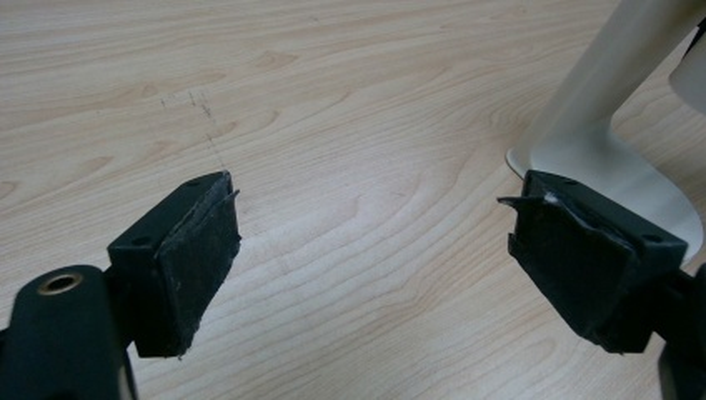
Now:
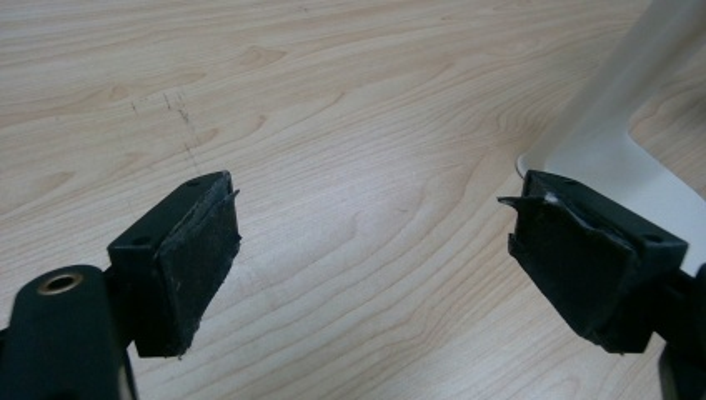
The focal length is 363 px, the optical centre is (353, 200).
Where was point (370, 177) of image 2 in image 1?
[371, 165]
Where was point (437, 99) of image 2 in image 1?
[434, 98]
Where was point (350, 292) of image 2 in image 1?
[351, 262]
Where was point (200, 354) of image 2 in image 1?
[221, 308]
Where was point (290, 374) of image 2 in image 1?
[298, 327]
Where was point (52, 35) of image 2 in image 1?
[92, 41]
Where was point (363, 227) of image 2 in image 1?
[364, 207]
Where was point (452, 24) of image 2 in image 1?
[450, 31]
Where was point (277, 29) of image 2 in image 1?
[289, 36]
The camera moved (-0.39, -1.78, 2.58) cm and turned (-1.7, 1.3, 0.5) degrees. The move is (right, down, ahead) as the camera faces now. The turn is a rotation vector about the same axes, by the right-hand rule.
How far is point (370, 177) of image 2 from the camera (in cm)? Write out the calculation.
Match in image 1: (371, 165)
Lens distortion: small
With the camera's turn undone = (371, 165) rotated by (1.7, -1.3, -0.5) degrees = (362, 154)
Parallax in y = 154 − 177 = -23 px
Pixels from centre = 154 − 200 = -46 px
Depth = (focal length × move down − pixels from centre × move ahead) / parallax = (363 × (-1.78) − (-46) × 2.58) / (-23) = (-646.14 − (-118.68)) / (-23) = -527.46 / (-23) = 22.9 cm
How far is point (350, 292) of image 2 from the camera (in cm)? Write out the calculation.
Match in image 1: (351, 262)
Lens distortion: small
With the camera's turn undone = (351, 262) rotated by (1.7, -1.3, -0.5) degrees = (343, 251)
Parallax in y = 251 − 292 = -41 px
Pixels from centre = 251 − 200 = 51 px
Depth = (focal length × move down − pixels from centre × move ahead) / parallax = (363 × (-1.78) − 51 × 2.58) / (-41) = (-646.14 − 131.58) / (-41) = -777.72 / (-41) = 19.0 cm
